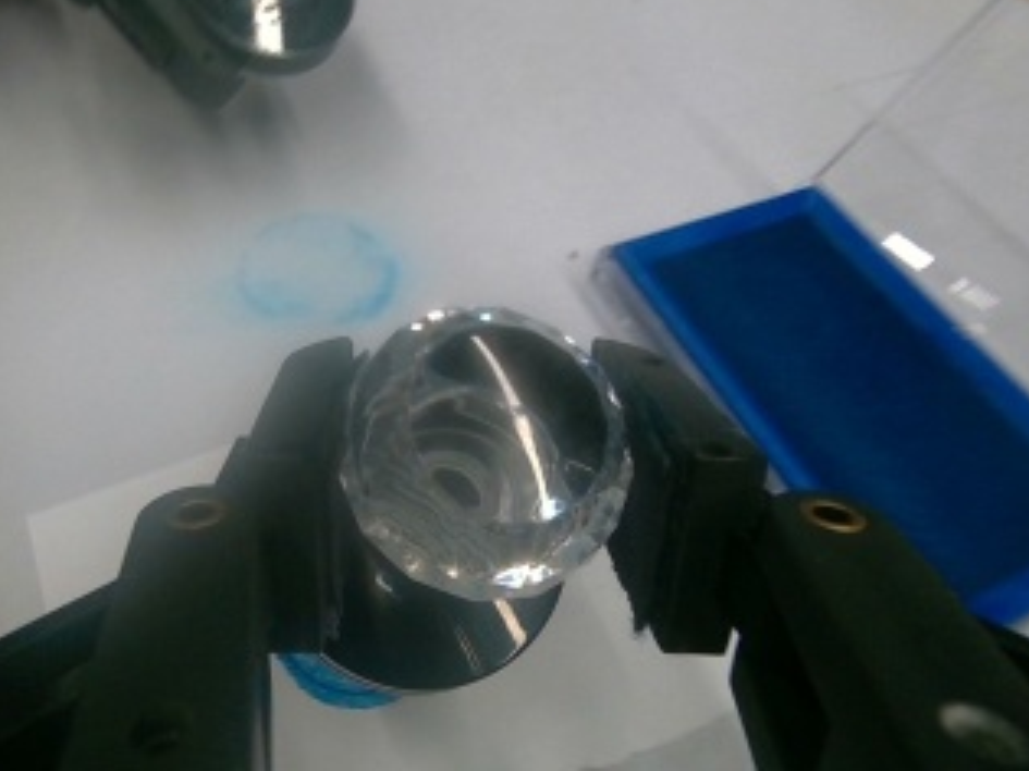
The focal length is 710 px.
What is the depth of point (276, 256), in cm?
22.4
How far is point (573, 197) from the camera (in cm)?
24.9
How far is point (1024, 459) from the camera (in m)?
0.188
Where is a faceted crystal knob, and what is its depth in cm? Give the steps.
Location: (534, 468)
Edge pixels: (485, 308), (485, 599)
Size in pixels = 599 - 308 = 291 px
Physical size ≈ 3.6 cm
Distance = focal length * physical size / size in pixels = 710 * 3.6 / 291 = 8.8 cm
